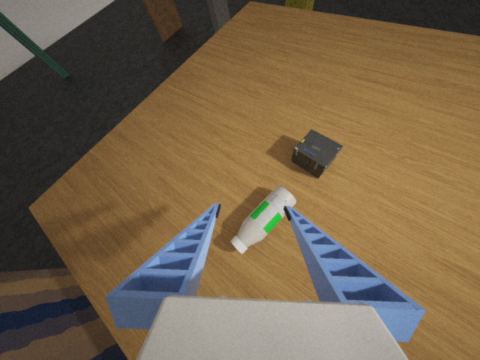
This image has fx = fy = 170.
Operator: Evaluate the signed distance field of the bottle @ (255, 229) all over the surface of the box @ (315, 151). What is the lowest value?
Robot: 7.3 cm
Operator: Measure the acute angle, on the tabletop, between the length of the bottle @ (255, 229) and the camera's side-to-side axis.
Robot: 44 degrees
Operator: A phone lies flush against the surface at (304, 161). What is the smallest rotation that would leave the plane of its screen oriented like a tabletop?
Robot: 90 degrees
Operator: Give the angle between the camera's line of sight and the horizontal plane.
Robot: 65 degrees
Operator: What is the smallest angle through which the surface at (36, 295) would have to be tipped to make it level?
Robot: 90 degrees
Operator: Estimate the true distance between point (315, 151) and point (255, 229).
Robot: 18.1 cm
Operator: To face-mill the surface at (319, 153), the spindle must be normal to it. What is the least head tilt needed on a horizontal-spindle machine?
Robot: 90 degrees
